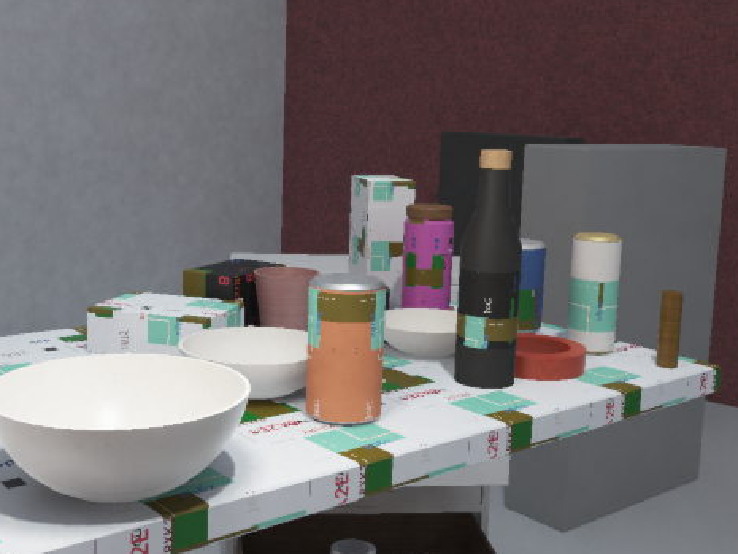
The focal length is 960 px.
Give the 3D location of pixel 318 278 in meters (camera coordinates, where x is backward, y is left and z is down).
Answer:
(-0.825, 0.044, 0.001)

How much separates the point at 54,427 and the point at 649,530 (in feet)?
7.385

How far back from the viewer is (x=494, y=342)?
94.3 cm

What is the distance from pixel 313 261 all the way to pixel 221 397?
1619 mm

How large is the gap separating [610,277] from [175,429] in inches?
24.67

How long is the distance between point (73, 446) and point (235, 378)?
0.511 ft

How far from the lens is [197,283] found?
1.106 metres

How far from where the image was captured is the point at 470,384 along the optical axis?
0.955 meters

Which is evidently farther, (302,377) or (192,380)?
(302,377)

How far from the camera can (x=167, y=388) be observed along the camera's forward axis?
757 millimetres

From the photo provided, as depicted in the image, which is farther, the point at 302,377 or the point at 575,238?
the point at 575,238

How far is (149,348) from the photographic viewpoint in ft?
3.292

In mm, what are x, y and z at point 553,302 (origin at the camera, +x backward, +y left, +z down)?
(-2475, -467, 64)

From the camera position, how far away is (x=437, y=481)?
203.4 centimetres

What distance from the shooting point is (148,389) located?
75.8 centimetres

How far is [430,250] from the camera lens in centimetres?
117.2

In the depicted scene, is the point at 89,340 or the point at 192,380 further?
the point at 89,340
